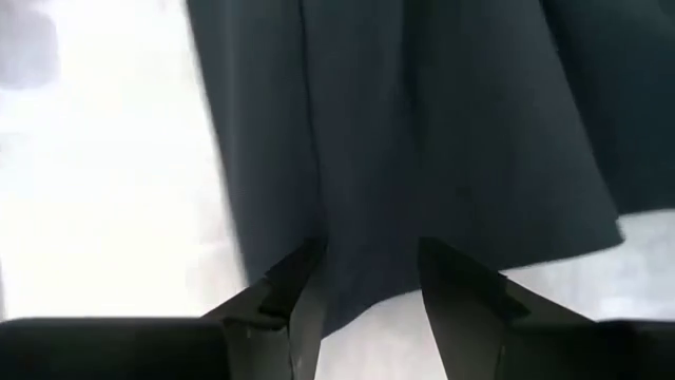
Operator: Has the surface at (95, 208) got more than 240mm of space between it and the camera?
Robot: no
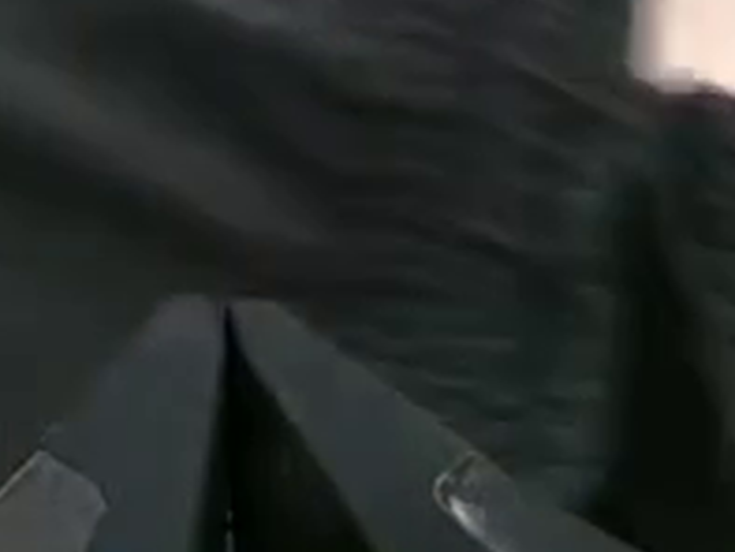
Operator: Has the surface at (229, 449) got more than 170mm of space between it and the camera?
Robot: no
